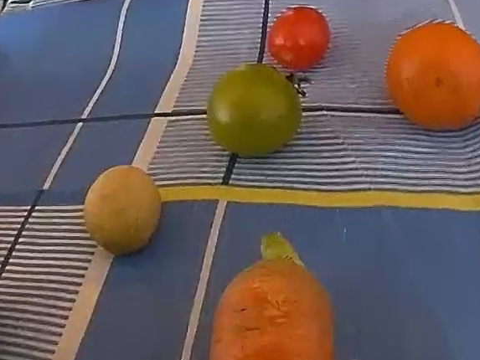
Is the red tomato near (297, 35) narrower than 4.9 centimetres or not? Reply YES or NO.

YES.

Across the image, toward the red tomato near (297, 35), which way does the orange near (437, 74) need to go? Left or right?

Left.

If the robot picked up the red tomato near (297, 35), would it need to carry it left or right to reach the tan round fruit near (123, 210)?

Left.

